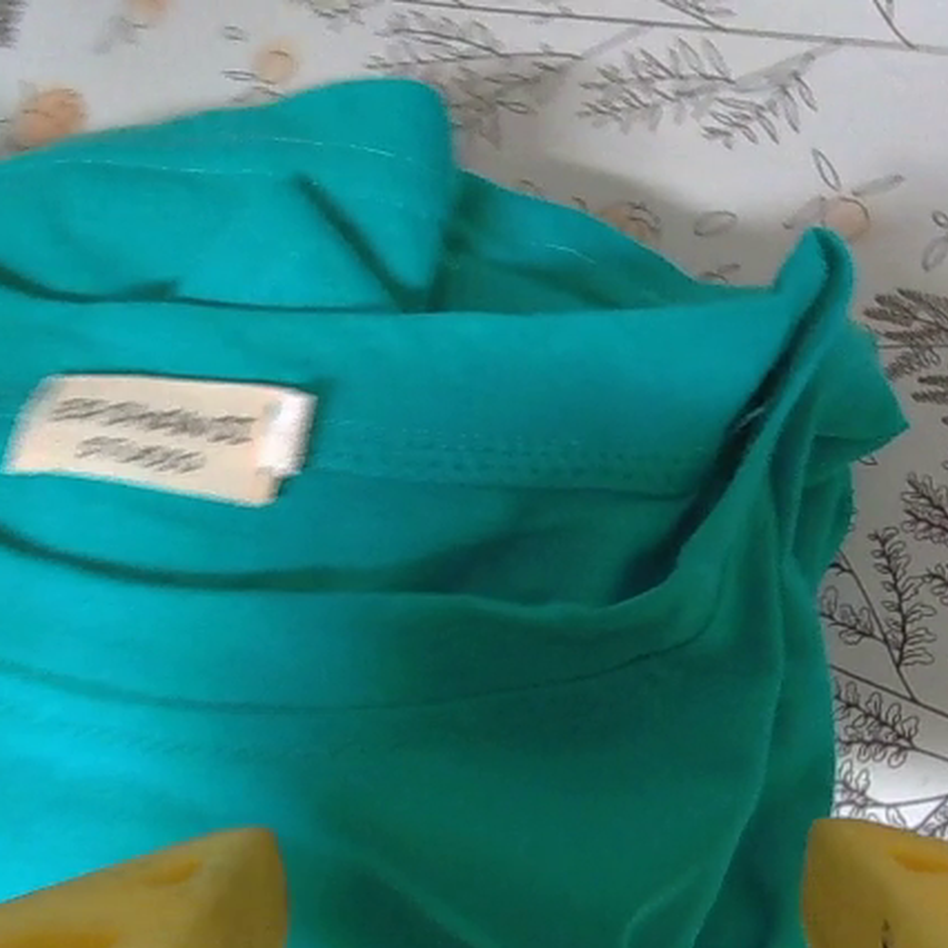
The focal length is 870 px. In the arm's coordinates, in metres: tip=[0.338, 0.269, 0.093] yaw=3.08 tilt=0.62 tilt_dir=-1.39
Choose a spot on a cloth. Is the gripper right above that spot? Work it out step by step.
Cloth: at (499, 666)
Going straight down, the gripper lands at: (566, 835)
Gap right in the image ≈ -0.007 m
Gap up in the image ≈ 0.022 m
Image right, in the arm's axes = (cos(yaw), sin(yaw)) = (cos(3.08), sin(3.08)) = (-0.998, 0.062)
Image up, in the arm's axes = (-sin(yaw), cos(yaw)) = (-0.062, -0.998)
Move = gap right × image right + gap up × image up = -0.007 × (-0.998, 0.062) + 0.022 × (-0.062, -0.998) = (0.006, -0.022) m
Goal = tip + move = (0.338, 0.269) + (0.006, -0.022) = (0.344, 0.247) m
Distance to move = √(0.006² + (-0.022)²) = 0.023 m
Lined up (within 0.02 m)? 0.023 ≥ 0.02, so no
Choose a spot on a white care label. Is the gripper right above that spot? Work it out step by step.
White care label: at (174, 435)
Going straight down, the gripper lands at: (566, 835)
Gap right in the image ≈ -0.050 m
Gap up in the image ≈ 0.053 m
Image right, in the arm's axes = (cos(yaw), sin(yaw)) = (cos(3.08), sin(3.08)) = (-0.998, 0.062)
Image up, in the arm's axes = (-sin(yaw), cos(yaw)) = (-0.062, -0.998)
Move = gap right × image right + gap up × image up = -0.050 × (-0.998, 0.062) + 0.053 × (-0.062, -0.998) = (0.047, -0.056) m
Goal = tip + move = (0.338, 0.269) + (0.047, -0.056) = (0.385, 0.213) m
Distance to move = √(0.047² + (-0.056)²) = 0.073 m
Lined up (within 0.02 m)? 0.073 ≥ 0.02, so no
